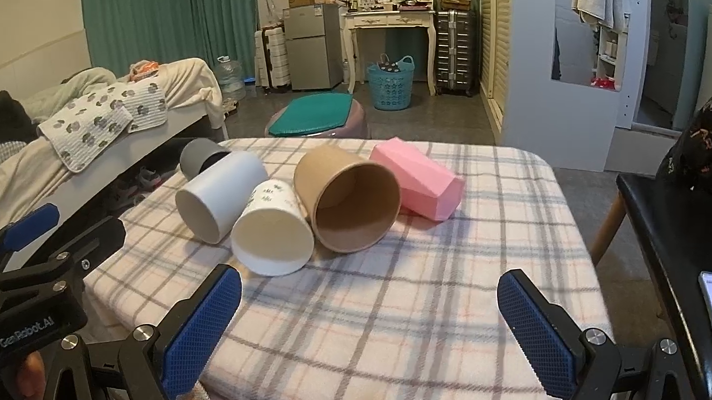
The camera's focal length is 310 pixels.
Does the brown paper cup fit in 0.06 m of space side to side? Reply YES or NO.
NO
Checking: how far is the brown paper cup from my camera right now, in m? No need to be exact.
0.35 m
